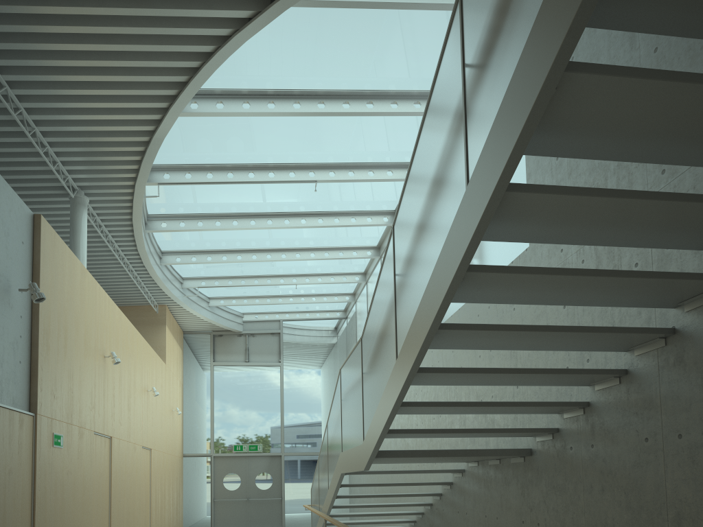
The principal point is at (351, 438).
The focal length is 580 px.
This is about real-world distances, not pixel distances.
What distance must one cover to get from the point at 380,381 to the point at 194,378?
42.5 feet

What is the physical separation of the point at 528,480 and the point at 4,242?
208 inches

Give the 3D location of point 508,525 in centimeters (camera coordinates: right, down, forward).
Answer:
(160, 89, 595)

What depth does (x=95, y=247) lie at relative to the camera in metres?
9.92

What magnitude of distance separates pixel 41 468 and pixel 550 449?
4961 millimetres

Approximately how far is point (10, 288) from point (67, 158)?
2574mm

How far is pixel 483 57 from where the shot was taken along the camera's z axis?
2.42m

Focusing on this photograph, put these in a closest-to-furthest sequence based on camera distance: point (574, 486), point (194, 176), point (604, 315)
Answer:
point (604, 315), point (574, 486), point (194, 176)

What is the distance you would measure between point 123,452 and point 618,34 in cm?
830

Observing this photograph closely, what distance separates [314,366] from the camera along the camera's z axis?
17.2 m

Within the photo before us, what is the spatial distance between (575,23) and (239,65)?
228 inches

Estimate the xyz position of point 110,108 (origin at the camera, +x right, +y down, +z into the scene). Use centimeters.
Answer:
(-259, -354, 625)

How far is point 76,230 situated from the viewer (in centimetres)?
774

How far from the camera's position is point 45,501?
19.8 feet

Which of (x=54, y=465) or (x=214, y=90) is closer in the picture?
(x=54, y=465)

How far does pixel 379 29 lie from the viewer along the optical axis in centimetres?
603

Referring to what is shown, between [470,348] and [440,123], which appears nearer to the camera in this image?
[440,123]

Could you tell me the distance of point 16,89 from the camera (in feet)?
18.8

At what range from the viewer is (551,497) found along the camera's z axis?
5050 millimetres

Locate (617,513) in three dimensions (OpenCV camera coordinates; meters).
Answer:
(1.87, 0.53, 4.11)

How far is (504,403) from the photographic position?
4352 millimetres

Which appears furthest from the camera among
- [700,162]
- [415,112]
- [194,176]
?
[194,176]

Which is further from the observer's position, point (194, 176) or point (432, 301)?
point (194, 176)
